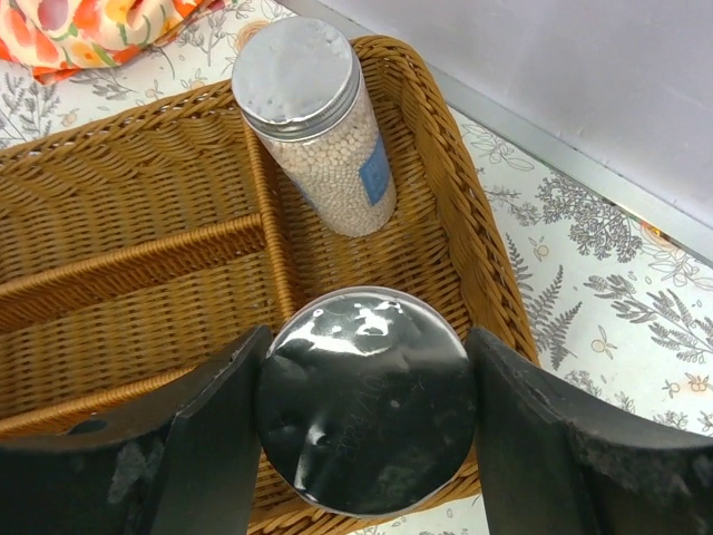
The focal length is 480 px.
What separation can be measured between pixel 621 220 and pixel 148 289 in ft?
1.13

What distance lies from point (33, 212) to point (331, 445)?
38.1cm

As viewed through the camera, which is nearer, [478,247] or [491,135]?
[478,247]

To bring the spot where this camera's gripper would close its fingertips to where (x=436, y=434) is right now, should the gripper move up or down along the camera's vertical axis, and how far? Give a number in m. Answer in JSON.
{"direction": "down", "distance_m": 0.021}

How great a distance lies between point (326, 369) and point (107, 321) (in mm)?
299

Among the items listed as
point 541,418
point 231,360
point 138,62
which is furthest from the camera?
point 138,62

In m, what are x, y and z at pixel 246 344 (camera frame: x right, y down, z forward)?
(-0.028, 0.020, 0.122)

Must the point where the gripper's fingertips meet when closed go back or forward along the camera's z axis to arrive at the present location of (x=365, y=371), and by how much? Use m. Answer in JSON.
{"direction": "back", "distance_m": 0.031}

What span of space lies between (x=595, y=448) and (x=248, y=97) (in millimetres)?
199

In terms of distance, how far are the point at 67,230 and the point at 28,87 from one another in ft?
0.52

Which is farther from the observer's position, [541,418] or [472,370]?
[472,370]

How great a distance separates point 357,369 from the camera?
119 mm

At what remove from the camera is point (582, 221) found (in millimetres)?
338

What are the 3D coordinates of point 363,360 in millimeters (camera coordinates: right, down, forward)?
(2, 23, 119)

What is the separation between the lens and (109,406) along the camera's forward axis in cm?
29.0

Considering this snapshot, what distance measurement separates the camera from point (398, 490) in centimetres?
11.6

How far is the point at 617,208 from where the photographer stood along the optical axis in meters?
0.34

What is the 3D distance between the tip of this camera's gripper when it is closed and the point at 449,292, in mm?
190

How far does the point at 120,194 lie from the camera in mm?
386

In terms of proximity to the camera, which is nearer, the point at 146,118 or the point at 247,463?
the point at 247,463

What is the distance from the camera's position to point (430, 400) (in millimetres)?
117

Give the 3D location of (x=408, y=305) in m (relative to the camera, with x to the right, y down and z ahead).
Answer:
(0.013, 0.010, 0.120)

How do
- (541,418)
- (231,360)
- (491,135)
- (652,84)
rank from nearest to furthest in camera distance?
1. (541,418)
2. (231,360)
3. (652,84)
4. (491,135)

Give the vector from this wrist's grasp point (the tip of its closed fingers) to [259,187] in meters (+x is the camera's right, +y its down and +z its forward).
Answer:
(-0.066, -0.071, 0.161)

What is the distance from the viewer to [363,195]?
0.29 meters

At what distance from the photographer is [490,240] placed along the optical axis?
281 millimetres

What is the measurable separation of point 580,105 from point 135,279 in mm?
333
